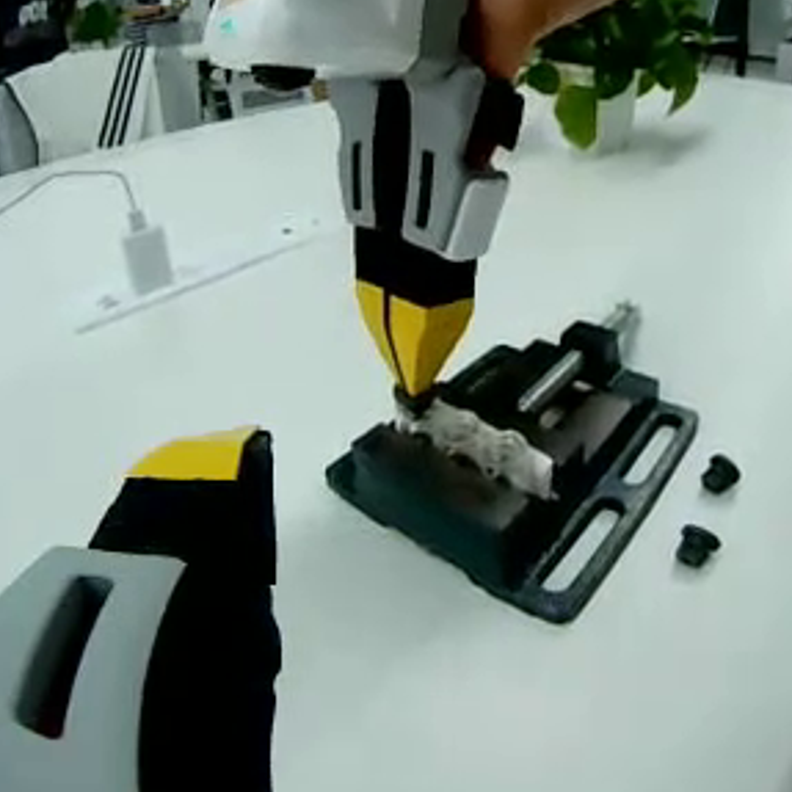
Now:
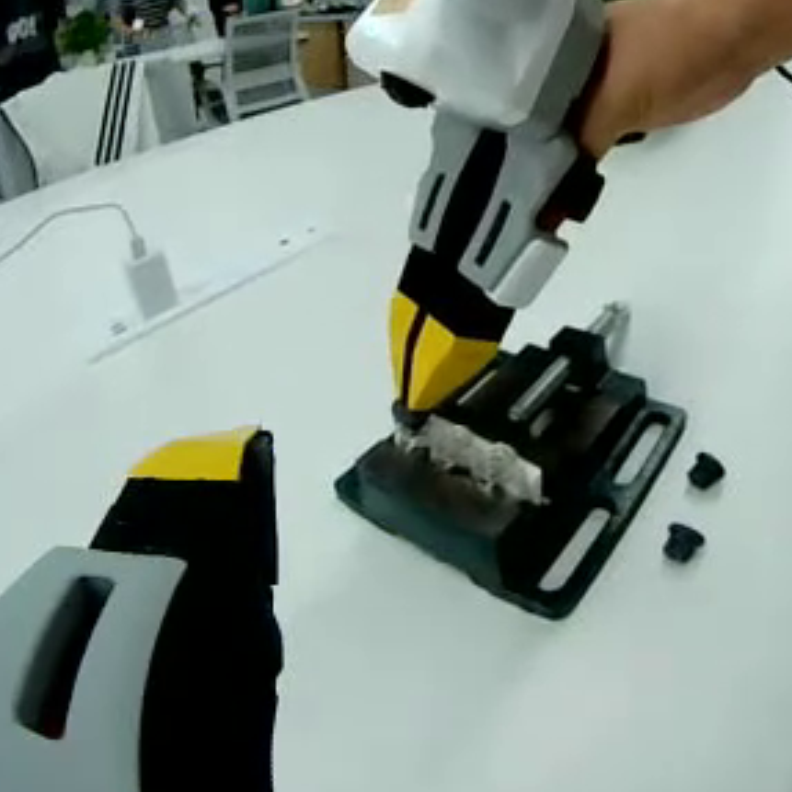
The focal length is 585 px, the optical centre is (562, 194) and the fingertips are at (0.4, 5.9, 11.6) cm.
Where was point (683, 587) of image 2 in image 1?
[695, 591]
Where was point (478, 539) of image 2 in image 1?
[481, 533]
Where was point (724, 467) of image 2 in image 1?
[740, 471]
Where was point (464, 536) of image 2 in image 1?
[466, 530]
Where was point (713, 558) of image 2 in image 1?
[727, 563]
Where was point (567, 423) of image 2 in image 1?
[574, 421]
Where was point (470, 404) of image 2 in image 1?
[477, 393]
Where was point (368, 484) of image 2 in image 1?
[364, 469]
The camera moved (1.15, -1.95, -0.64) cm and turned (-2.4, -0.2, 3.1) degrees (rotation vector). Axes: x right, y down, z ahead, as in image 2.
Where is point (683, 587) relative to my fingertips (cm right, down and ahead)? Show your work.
Same point in image 1: (695, 591)
Lens distortion: too large to triangulate
Estimated depth ≈ 21.2 cm
Right of the camera ≈ 5.3 cm
Down from the camera ≈ 17.4 cm
Offset = (right, down, depth) − fingertips = (5.3, 17.4, 21.2) − (0.4, 5.9, 11.6) = (4.9, 11.5, 9.6) cm
Between the fingers? no
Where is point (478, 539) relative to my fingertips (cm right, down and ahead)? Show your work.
Same point in image 1: (481, 533)
Lens distortion: too large to triangulate
Estimated depth ≈ 20.0 cm
Right of the camera ≈ -3.3 cm
Down from the camera ≈ 13.6 cm
Offset = (right, down, depth) − fingertips = (-3.3, 13.6, 20.0) − (0.4, 5.9, 11.6) = (-3.7, 7.7, 8.4) cm
Between the fingers? no
